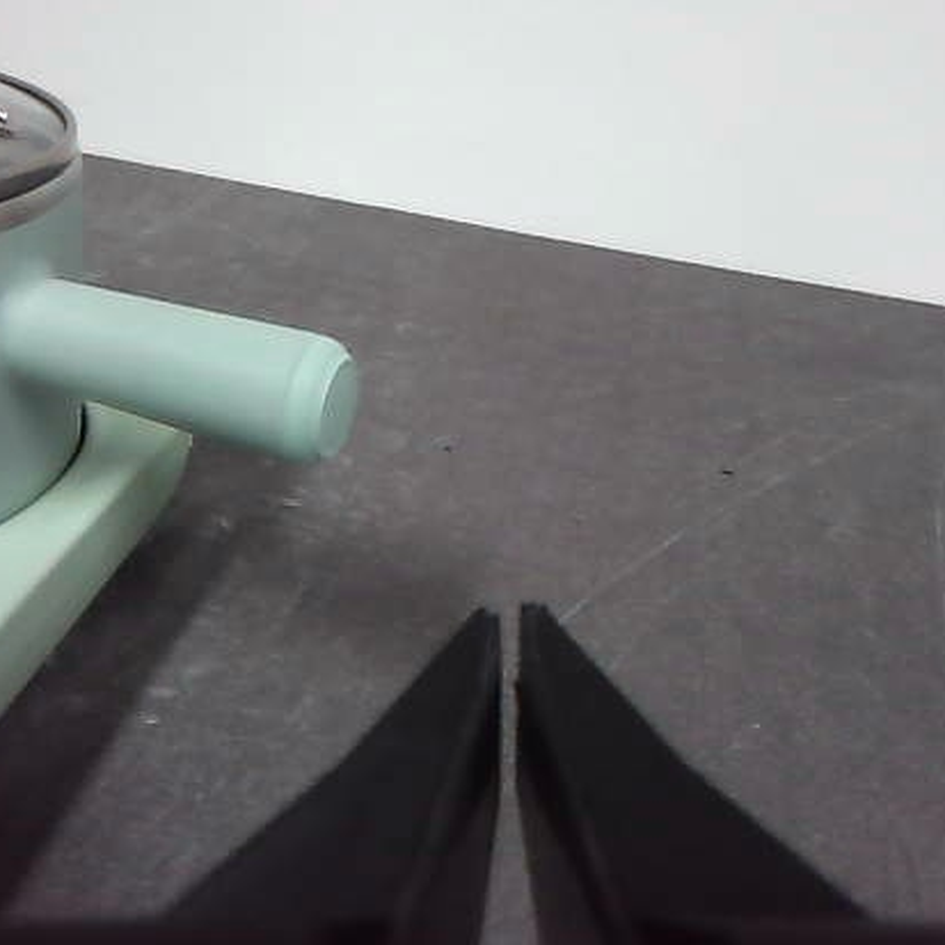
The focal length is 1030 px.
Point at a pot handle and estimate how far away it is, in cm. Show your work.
Location: (273, 387)
Opposite edges: (162, 419), (190, 308)
Size in the image = √((190 − 162)² + (419 − 308)²) = 114 px
True size ≈ 2.7 cm
Depth = focal length × true size ÷ size in the image = 1030 × 2.7 ÷ 114 = 24.4 cm
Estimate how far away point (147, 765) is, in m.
0.278
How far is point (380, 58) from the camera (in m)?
0.692
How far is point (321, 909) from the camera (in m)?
0.067
